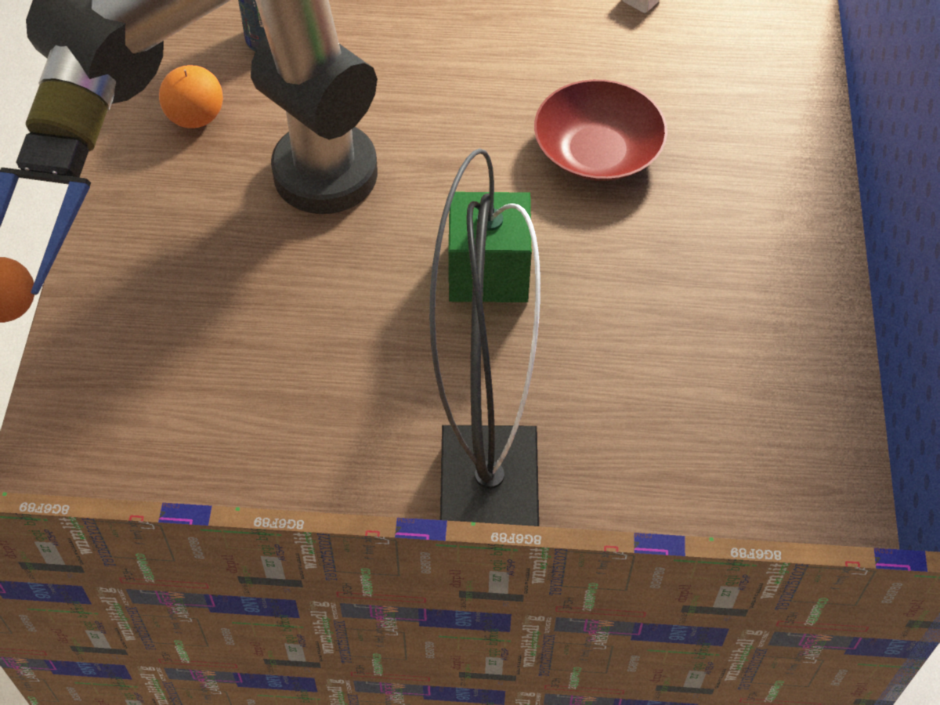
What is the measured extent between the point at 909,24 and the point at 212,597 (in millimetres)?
961

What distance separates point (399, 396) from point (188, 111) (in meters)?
0.466

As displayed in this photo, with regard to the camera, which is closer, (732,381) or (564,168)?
(732,381)

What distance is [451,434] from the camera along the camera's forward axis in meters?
1.468

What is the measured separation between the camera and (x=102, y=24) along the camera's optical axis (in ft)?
4.664

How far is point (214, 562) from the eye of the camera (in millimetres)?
1321

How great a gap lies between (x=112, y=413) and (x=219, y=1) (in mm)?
459

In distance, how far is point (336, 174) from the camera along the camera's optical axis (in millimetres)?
1674

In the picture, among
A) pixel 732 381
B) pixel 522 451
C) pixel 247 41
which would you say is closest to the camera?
pixel 522 451

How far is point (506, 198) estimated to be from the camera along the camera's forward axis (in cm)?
158.1

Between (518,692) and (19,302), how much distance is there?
2.225 ft

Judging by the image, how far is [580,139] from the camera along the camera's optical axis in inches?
69.13

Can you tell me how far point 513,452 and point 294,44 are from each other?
1.600 feet

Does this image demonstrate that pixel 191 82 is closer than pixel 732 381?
No

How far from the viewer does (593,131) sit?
176.3 centimetres

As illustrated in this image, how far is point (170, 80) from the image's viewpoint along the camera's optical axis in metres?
1.720

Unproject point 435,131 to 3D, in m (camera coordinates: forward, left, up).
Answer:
(1.767, 0.044, 0.279)

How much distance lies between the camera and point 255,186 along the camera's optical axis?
1.716m

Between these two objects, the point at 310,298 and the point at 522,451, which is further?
the point at 310,298

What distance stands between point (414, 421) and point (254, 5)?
600 mm

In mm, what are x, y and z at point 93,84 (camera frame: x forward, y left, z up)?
(1435, 385, 274)

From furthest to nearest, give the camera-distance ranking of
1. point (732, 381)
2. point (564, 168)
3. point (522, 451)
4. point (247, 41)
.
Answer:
point (247, 41)
point (564, 168)
point (732, 381)
point (522, 451)

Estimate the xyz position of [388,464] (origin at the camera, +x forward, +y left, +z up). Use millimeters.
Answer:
(1502, 87, -120)
